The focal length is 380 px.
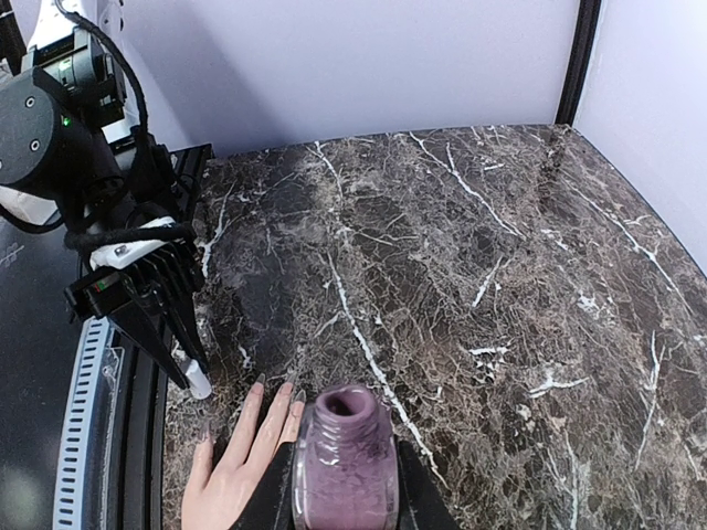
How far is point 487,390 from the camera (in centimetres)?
31.7

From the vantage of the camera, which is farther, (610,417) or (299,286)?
(299,286)

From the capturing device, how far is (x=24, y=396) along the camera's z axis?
1.039 ft

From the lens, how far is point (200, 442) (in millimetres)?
275

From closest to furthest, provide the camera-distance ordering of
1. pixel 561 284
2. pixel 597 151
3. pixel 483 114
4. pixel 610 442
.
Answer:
pixel 610 442 → pixel 561 284 → pixel 597 151 → pixel 483 114

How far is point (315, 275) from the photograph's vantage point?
421 mm

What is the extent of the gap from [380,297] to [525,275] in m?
0.171

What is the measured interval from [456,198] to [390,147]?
6.25 inches

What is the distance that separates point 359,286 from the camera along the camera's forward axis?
16.02 inches

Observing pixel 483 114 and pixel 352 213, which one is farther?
pixel 483 114

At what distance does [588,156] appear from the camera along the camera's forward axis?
22.51 inches

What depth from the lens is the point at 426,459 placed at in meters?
0.281

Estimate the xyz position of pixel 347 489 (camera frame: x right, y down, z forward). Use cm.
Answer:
(0.1, 4.2, 6.3)

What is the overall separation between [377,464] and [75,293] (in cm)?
21.7

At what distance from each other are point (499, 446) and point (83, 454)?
15.41 inches

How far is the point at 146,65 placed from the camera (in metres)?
0.504

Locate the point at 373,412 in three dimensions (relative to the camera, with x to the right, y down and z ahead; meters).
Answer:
(0.006, 0.027, 0.067)
